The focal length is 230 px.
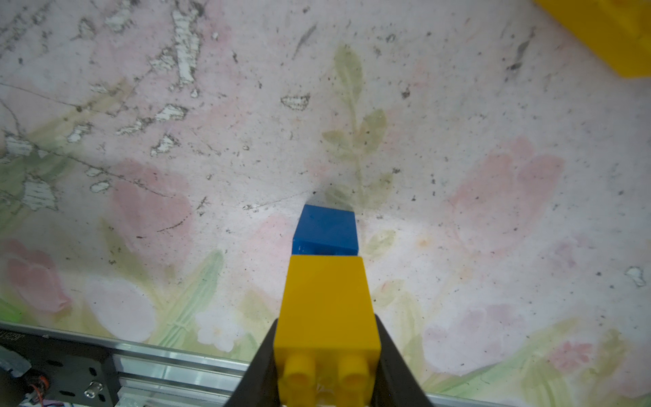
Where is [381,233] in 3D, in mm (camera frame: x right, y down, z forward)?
(38, 20, 146)

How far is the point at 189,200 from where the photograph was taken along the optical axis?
14.8 centimetres

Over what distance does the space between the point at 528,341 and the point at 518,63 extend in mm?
179

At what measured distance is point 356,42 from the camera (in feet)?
0.36

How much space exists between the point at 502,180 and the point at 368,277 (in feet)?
0.32

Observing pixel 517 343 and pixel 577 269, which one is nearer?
pixel 577 269

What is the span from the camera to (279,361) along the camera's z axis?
0.07 meters

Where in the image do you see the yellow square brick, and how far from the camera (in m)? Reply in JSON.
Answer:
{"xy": [327, 302], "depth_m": 0.080}

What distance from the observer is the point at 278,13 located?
0.11 meters

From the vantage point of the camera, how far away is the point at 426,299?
0.532ft

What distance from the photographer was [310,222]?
12.5 cm

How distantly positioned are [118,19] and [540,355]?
1.105 feet

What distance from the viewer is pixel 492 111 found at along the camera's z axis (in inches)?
4.60

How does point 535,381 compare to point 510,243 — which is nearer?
point 510,243

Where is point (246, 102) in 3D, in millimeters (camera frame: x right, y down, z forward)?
(-41, -49, 124)

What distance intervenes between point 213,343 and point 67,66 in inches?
7.92

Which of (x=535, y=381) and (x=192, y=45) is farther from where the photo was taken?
(x=535, y=381)

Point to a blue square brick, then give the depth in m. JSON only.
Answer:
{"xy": [326, 229], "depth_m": 0.122}

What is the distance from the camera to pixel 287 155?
0.13 metres
